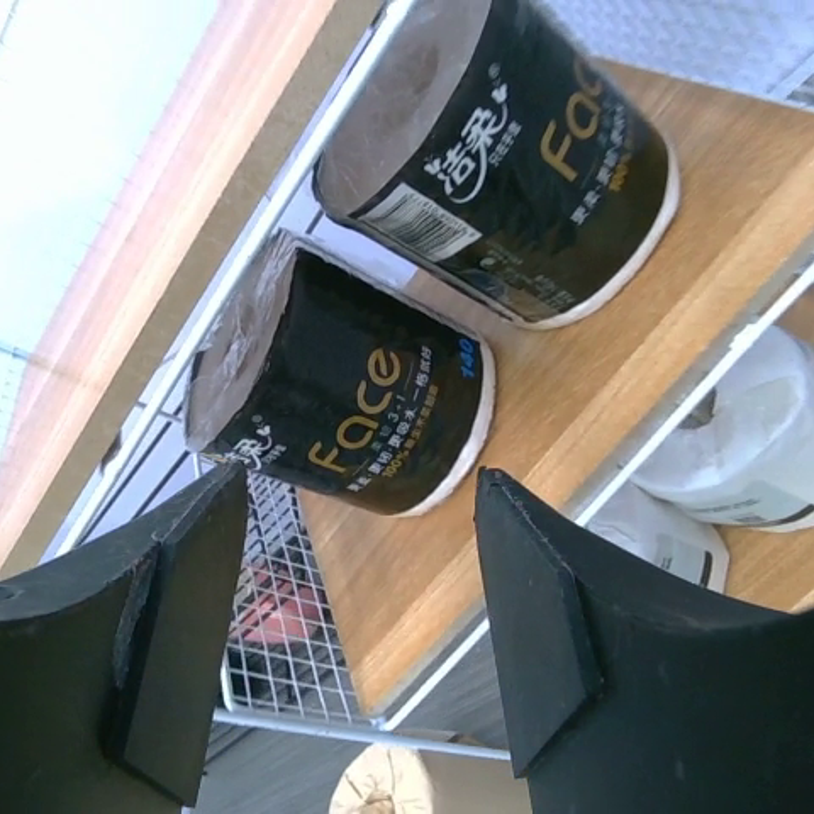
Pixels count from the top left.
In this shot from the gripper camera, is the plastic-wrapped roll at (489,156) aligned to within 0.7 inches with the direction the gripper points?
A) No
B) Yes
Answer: A
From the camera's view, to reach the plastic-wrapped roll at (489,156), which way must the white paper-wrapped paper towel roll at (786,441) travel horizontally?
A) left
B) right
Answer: A
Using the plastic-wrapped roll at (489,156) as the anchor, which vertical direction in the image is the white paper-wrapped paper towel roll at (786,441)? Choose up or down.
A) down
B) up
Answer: A
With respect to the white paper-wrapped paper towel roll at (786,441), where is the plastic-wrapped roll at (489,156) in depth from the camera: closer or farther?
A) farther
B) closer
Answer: B
